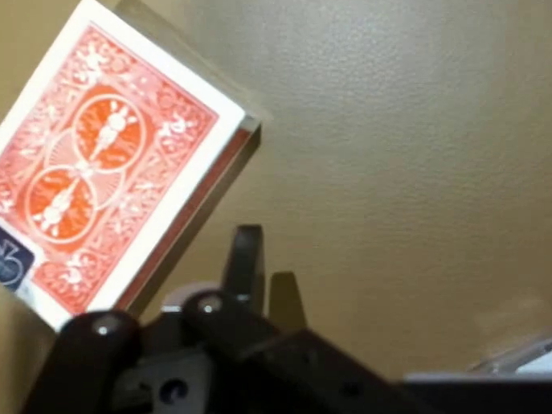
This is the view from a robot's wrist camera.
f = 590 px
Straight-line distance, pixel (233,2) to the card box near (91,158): 7 cm.
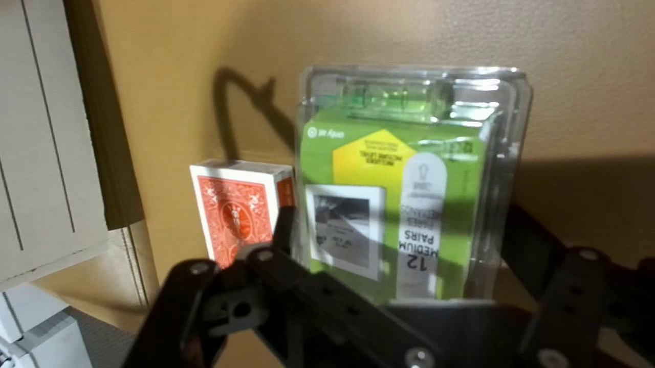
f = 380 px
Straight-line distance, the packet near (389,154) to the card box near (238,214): 11 cm.
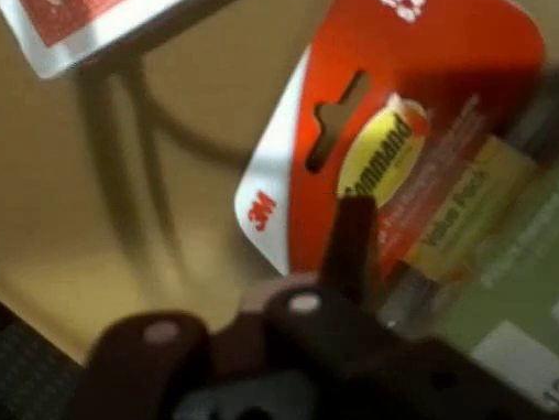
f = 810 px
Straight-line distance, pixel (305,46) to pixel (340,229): 8 cm.
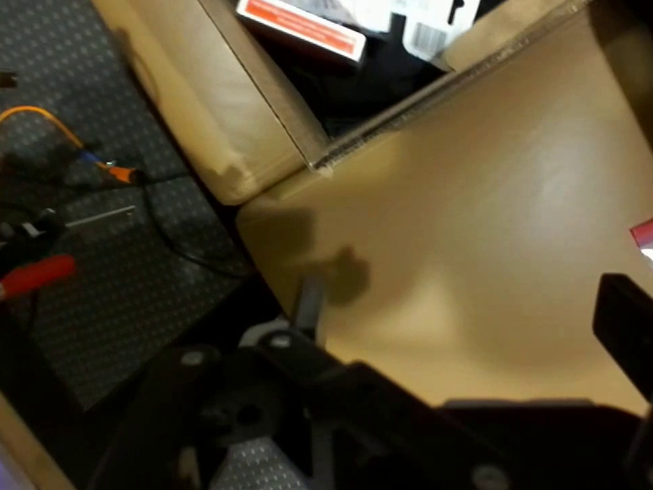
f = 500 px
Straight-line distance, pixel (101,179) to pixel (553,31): 97 cm.
